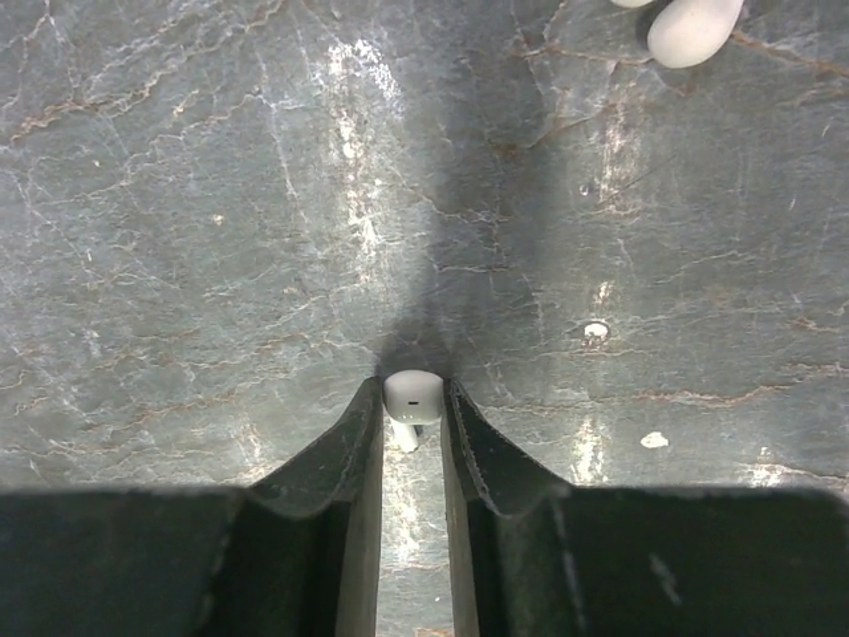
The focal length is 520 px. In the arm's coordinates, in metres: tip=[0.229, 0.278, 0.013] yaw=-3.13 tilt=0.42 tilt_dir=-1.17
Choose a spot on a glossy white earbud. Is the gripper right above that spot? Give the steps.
Glossy white earbud: at (411, 392)
Spot straight below the gripper: (415, 391)
Offset right in the picture ≈ 0.000 m
Offset up in the picture ≈ 0.002 m
Picture right, in the arm's axes = (cos(yaw), sin(yaw)) = (cos(-3.13), sin(-3.13)) = (-1.000, -0.012)
Picture up, in the arm's axes = (-sin(yaw), cos(yaw)) = (0.012, -1.000)
Move = offset right × picture right + offset up × picture up = 0.000 × (-1.000, -0.012) + 0.002 × (0.012, -1.000) = (0.000, -0.002) m
Goal = tip + move = (0.229, 0.278) + (0.000, -0.002) = (0.229, 0.276) m
Length of the move = √(0.000² + (-0.002)²) = 0.002 m
Lined up (within 0.02 m)? 0.002 < 0.02, so yes
